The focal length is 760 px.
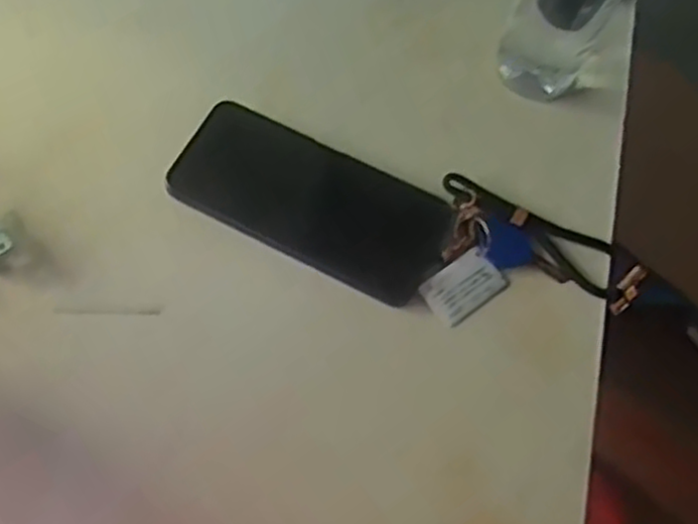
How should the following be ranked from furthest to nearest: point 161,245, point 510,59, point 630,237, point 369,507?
point 630,237, point 510,59, point 161,245, point 369,507

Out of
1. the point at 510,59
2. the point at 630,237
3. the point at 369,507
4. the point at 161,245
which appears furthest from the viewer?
the point at 630,237

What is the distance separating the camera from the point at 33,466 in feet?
1.255

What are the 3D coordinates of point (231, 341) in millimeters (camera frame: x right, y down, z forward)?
(-67, 45, 427)

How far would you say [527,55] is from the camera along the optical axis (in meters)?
0.518

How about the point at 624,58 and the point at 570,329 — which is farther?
the point at 624,58

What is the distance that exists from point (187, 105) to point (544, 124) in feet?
0.781

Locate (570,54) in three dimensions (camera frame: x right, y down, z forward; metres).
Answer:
(0.136, -0.127, 0.487)

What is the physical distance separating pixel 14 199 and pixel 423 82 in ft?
0.931

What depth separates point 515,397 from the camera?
424 millimetres

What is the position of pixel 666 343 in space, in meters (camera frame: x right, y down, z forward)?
(0.350, 0.090, 0.878)

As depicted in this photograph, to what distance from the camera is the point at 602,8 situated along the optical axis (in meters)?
0.450

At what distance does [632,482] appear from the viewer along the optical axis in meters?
0.988

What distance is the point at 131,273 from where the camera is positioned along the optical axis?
0.436 m

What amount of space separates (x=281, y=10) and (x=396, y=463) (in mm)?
316

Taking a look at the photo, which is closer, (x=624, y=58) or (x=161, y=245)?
(x=161, y=245)

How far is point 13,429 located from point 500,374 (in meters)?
0.265

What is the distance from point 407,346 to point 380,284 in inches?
1.61

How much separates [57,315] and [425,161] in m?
0.255

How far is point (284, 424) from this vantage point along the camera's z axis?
0.415m

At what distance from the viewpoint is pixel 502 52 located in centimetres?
53.8

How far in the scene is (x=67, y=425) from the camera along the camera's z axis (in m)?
0.391

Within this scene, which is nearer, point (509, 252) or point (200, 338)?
point (200, 338)
